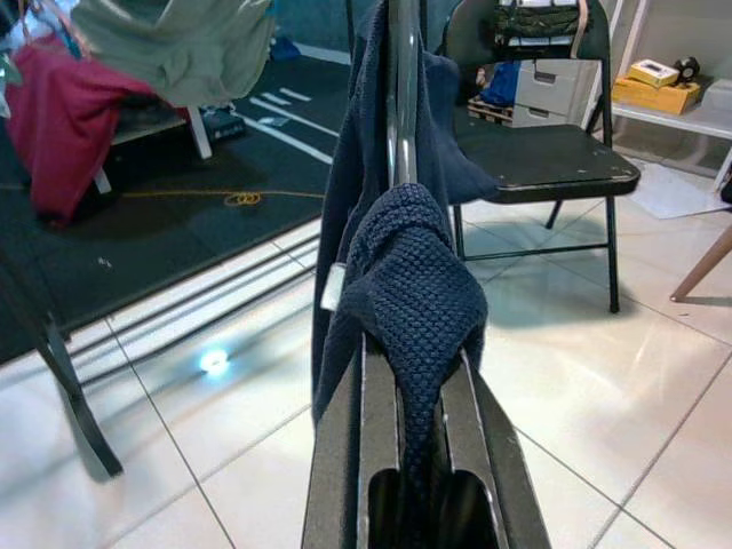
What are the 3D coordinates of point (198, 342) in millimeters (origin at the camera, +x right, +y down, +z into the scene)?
(-427, 172, 1161)

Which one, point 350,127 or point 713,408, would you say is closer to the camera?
point 350,127

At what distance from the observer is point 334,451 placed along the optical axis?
67mm

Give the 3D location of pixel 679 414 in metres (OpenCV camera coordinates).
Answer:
(0.624, 0.284, 0.930)

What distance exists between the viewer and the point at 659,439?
0.891 meters

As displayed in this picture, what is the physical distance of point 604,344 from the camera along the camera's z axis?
1084 millimetres

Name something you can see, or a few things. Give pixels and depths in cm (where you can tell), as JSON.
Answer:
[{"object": "navy cloth", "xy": [415, 275], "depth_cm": 8.3}, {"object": "metal hanger", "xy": [400, 102]}]

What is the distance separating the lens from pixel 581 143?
1.104m

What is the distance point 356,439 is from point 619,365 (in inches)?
44.50

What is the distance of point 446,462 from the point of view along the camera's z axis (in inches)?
2.59

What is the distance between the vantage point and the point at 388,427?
6.7 centimetres

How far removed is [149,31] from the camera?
2.333ft

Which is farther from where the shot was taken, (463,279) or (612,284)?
(612,284)

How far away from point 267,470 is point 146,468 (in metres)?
0.235

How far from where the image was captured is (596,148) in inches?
42.67

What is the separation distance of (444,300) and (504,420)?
21 millimetres

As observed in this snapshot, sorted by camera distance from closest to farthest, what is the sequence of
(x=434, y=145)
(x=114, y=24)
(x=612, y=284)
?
(x=434, y=145) < (x=114, y=24) < (x=612, y=284)

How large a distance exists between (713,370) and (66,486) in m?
1.340
